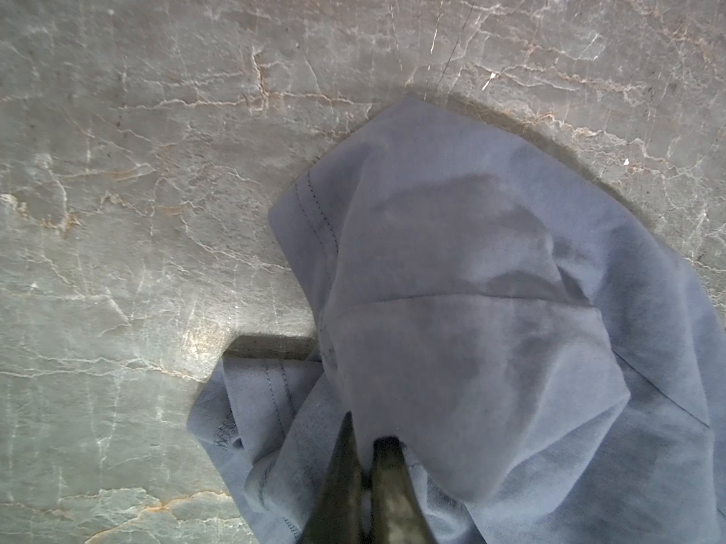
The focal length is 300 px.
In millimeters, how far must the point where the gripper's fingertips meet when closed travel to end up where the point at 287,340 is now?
65

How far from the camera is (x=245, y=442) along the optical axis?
0.142 metres

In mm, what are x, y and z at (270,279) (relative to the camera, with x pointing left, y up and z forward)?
(42, -3, 139)

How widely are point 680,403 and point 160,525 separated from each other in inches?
10.28

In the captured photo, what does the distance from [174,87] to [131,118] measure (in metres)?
0.020

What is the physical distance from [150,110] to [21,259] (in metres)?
0.075

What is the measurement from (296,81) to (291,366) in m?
0.117

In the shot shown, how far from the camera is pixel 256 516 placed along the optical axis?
15.4cm

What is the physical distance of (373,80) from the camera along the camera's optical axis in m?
0.131

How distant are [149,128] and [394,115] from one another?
100 mm

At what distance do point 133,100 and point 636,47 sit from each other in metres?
0.233

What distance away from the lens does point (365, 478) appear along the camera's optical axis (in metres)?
0.072

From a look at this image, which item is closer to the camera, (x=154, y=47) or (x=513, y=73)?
(x=154, y=47)

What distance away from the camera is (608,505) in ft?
0.482

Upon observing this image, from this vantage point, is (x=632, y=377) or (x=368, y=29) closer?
(x=368, y=29)

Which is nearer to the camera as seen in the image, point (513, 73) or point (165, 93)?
point (165, 93)

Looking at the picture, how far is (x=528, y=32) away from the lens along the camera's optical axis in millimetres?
138

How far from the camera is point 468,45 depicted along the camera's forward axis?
0.441ft

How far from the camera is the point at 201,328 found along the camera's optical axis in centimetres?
13.8

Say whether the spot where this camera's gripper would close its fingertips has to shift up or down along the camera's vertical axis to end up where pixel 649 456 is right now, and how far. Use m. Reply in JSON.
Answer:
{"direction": "down", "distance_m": 0.035}

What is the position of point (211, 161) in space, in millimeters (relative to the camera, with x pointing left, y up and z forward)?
(63, 43, 127)

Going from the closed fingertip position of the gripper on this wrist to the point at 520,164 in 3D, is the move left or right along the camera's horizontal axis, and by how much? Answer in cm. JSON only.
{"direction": "right", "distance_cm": 7.3}

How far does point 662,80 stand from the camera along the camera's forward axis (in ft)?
0.503

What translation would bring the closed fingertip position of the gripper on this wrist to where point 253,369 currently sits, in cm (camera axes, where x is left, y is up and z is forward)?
(5.1, 0.7, 4.6)

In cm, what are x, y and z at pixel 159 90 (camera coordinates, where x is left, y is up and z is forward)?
(8.0, 6.7, 11.9)
